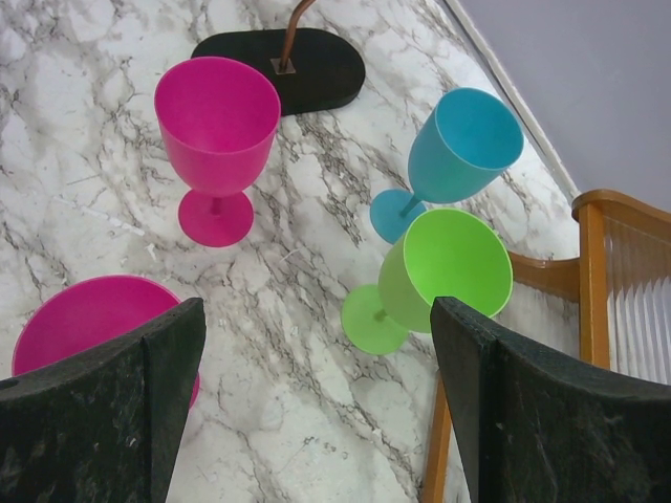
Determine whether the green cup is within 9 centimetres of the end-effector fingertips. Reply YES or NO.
NO
